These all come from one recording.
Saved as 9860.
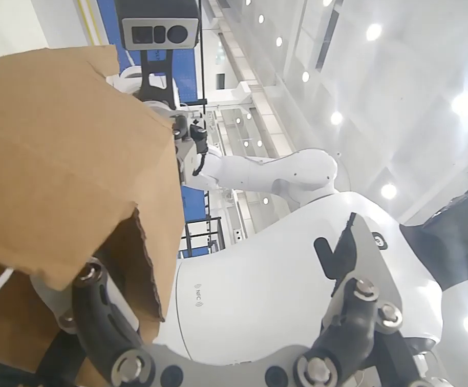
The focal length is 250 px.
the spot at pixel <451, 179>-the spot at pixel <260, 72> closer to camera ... The spot at pixel <451, 179>
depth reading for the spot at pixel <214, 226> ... 384 cm
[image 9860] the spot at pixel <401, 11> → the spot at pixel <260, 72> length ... 365 cm
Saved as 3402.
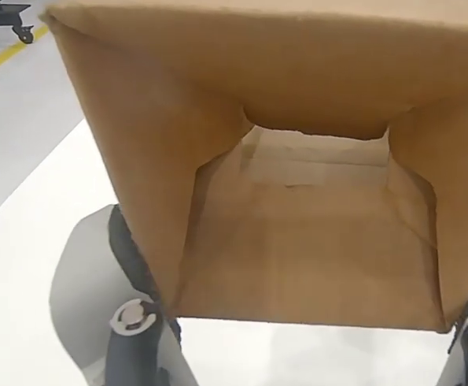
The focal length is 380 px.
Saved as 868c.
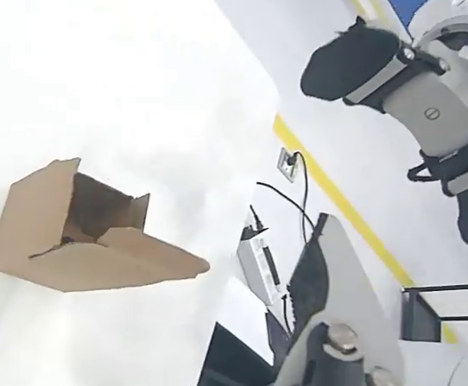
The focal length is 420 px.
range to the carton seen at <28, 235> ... 27 cm
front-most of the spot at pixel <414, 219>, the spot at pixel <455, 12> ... The spot at pixel <455, 12>
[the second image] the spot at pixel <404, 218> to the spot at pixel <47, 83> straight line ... 222 cm
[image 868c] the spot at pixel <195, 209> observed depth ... 53 cm
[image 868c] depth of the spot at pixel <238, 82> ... 67 cm
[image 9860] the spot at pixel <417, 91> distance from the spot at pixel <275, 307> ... 476 cm
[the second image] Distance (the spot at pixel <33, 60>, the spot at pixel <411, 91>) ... 253 cm
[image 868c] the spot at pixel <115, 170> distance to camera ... 44 cm
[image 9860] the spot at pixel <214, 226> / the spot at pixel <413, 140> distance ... 355 cm
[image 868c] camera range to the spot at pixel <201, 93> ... 59 cm
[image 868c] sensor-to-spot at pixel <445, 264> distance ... 312 cm
